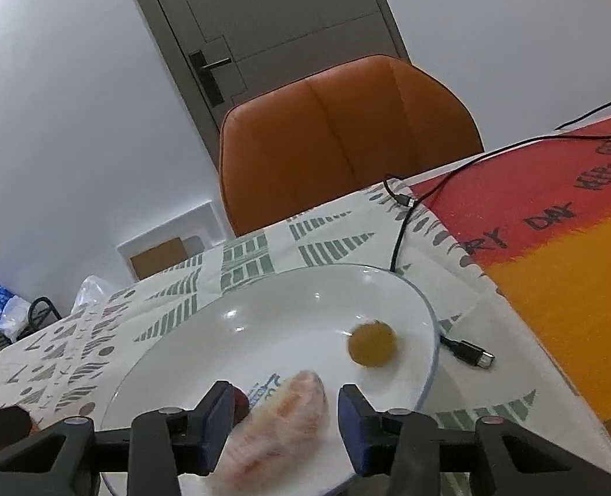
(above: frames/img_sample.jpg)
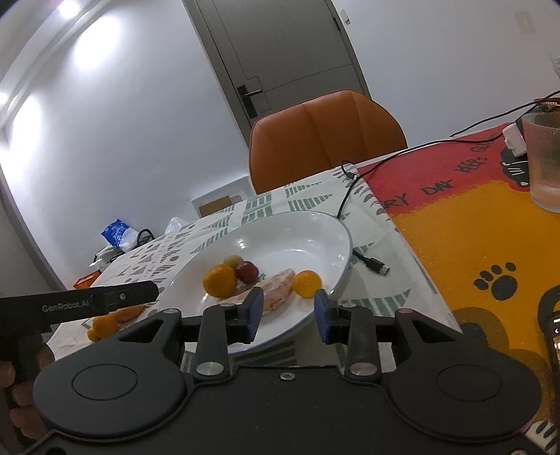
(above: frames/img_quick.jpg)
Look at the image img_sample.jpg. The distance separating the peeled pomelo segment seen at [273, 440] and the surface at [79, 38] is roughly 1.8 meters.
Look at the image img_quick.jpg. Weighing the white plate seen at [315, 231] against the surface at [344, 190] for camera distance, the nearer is the white plate seen at [315, 231].
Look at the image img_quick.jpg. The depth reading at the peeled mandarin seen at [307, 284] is 0.2 meters.
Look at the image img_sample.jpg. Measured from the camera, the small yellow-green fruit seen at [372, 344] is 0.2 meters away.
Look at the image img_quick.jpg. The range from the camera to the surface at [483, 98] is 0.5 meters.
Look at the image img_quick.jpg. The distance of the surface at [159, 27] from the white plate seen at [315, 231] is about 1.9 meters.
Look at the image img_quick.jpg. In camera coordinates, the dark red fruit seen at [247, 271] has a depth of 0.3 meters.
